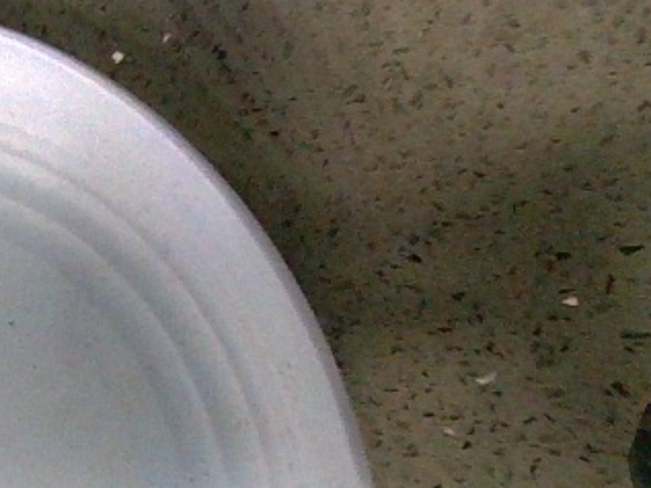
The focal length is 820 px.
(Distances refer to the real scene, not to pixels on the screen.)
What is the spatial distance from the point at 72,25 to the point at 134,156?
0.166 ft

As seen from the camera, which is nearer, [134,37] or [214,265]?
[214,265]

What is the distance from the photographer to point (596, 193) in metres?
0.156

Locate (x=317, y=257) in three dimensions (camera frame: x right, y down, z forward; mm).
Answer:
(-2, 3, 160)

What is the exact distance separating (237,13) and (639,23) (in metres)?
0.077

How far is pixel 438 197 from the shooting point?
0.160m

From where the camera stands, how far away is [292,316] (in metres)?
0.132

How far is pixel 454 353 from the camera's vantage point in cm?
15.6

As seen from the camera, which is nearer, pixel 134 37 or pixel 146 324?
pixel 146 324

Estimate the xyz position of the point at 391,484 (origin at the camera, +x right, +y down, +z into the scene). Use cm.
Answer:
(1.2, 4.5, 15.4)

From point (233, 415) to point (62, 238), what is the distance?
0.049 meters

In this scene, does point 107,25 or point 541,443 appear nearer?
point 541,443

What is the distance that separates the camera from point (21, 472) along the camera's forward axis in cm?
15.6

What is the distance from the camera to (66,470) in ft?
0.506

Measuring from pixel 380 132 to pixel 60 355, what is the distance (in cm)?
7.7

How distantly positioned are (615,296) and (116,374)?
0.093 meters

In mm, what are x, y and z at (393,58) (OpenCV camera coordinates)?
(13, -37, 165)

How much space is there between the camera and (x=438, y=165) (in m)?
0.161

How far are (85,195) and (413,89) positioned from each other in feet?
0.220

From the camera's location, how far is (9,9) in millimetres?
176

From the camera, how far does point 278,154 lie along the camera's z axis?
16.4 cm
